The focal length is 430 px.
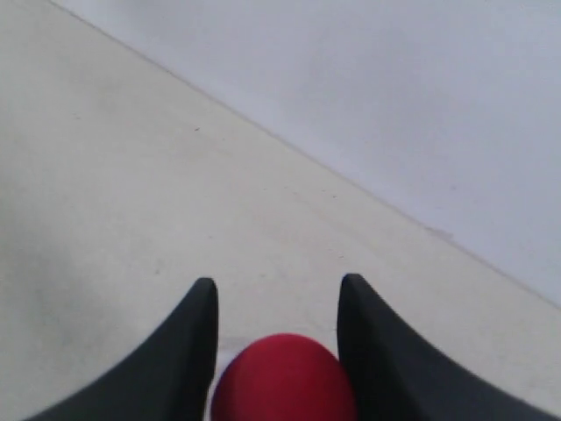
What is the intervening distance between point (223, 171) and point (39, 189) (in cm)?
19.8

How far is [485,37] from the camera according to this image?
317mm

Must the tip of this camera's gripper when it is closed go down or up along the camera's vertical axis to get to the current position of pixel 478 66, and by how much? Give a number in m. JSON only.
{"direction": "up", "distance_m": 0.130}

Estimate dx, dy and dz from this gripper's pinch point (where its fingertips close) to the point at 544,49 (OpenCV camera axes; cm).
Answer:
(18.0, -13.2, 17.8)

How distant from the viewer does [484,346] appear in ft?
1.240

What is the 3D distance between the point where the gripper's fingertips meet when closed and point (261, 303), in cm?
28.5

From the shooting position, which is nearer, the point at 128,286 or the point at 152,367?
the point at 152,367

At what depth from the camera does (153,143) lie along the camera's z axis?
1.696ft

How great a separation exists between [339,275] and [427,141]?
0.149 metres

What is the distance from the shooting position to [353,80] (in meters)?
0.406

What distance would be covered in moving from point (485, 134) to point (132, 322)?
338 mm

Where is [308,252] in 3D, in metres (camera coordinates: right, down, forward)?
(0.030, 0.059, 0.431)

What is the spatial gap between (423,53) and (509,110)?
0.259ft

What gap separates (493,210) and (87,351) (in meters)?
0.372

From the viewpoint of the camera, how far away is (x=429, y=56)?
34.9 centimetres

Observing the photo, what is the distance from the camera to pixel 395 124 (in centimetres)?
40.4

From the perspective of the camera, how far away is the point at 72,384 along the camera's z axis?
34.9cm

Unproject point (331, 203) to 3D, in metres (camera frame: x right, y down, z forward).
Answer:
(0.057, 0.012, 0.468)

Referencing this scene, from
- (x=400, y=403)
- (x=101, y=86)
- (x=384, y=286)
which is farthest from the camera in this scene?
(x=101, y=86)

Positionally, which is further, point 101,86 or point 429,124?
point 101,86

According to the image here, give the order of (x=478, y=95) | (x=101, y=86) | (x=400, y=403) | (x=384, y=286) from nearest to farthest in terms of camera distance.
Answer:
1. (x=400, y=403)
2. (x=478, y=95)
3. (x=384, y=286)
4. (x=101, y=86)

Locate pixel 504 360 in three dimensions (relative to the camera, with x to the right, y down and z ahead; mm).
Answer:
(192, 142, 372)

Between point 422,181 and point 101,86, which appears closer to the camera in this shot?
point 422,181

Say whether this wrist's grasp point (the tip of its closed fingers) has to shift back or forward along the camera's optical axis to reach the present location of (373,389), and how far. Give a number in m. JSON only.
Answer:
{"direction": "back", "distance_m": 0.034}

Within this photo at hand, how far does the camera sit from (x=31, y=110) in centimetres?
54.6

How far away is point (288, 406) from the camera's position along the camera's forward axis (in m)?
0.092

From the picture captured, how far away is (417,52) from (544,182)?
144mm
